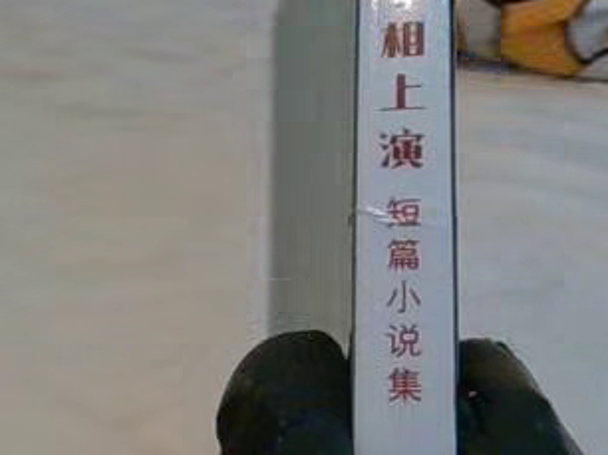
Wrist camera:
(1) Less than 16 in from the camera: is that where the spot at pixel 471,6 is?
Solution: No
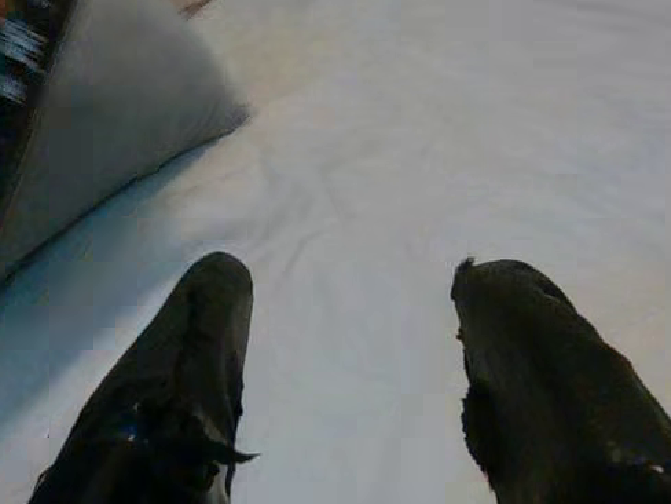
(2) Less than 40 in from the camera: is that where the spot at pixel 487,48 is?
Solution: Yes
